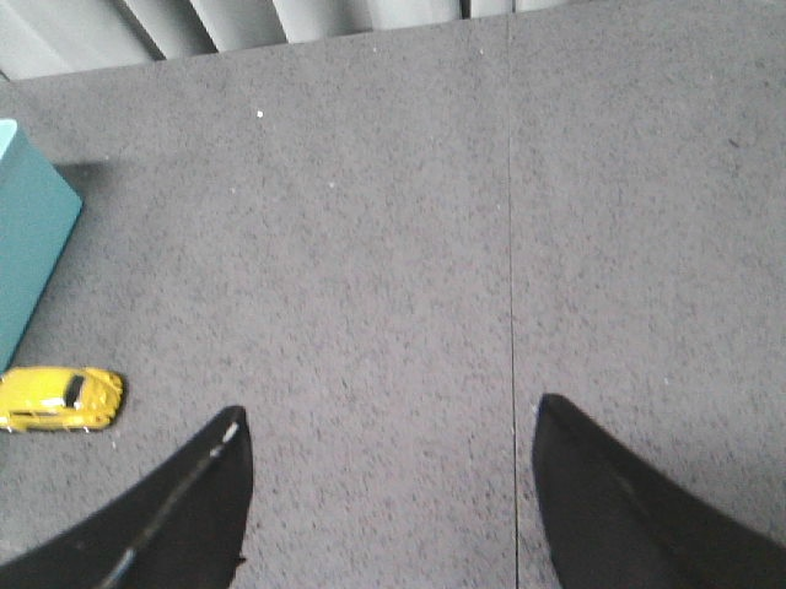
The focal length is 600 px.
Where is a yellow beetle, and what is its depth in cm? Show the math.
Location: (42, 398)
Endpoints: (61, 367), (61, 428)
Apparent size = 428 − 367 = 61 px
Physical size ≈ 4.4 cm
Depth = focal length × physical size ÷ apparent size = 600 × 4.4 ÷ 61 = 43.3 cm
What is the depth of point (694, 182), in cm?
45.2
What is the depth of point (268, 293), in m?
0.489
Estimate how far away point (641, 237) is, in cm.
44.0
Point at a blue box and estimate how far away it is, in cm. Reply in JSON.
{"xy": [39, 205], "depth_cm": 53.0}
